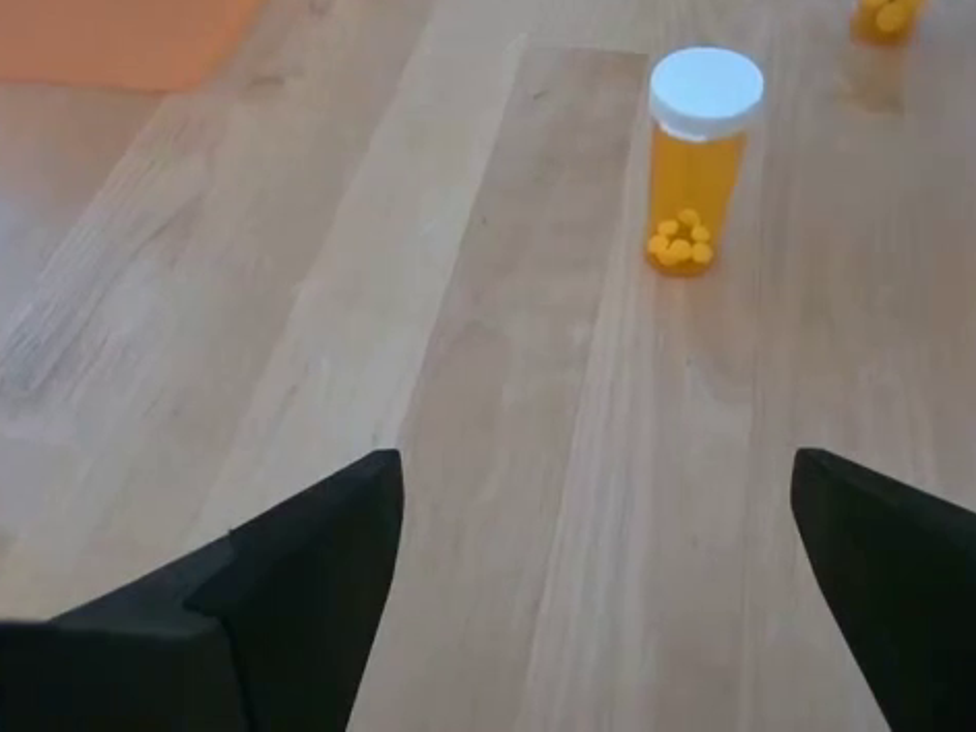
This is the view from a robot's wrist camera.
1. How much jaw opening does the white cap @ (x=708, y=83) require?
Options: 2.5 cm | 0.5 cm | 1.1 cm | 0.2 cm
2.5 cm
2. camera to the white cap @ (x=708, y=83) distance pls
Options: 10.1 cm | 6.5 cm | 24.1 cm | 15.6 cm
15.6 cm
